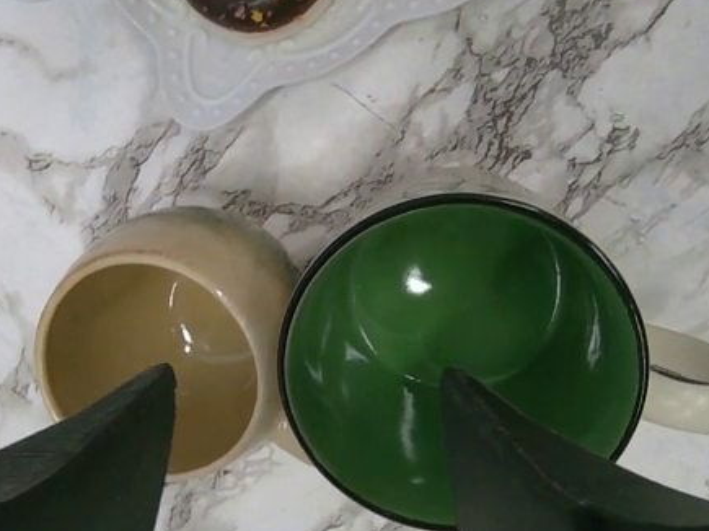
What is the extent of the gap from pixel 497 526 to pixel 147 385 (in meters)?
0.074

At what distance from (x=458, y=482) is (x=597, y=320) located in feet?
0.265

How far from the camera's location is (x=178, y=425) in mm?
258

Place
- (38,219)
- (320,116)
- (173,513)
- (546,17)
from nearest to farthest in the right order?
(546,17), (320,116), (38,219), (173,513)

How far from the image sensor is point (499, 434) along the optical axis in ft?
0.330

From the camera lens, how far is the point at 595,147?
0.264 meters

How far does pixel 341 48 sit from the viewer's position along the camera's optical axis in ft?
0.821

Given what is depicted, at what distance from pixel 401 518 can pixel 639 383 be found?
3.10 inches

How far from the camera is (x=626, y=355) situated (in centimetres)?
17.4

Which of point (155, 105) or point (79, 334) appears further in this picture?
point (155, 105)

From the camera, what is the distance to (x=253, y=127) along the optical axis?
0.927ft

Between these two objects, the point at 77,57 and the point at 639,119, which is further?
the point at 77,57

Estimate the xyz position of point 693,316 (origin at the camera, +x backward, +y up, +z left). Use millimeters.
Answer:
(-272, -22, -143)

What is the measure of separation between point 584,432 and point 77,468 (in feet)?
0.463

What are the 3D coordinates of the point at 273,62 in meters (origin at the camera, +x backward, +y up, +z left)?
(-0.259, 0.081, 0.033)

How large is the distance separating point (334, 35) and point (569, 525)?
22.2cm

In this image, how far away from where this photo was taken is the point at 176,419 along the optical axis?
10.34 inches

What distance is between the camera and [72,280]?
8.35 inches

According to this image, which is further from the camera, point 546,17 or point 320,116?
point 320,116

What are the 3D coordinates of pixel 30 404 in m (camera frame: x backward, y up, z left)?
(-0.331, -0.074, 0.173)

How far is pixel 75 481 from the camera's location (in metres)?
0.089

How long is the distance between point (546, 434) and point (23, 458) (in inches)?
3.11

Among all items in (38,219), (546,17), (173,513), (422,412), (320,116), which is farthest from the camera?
(173,513)
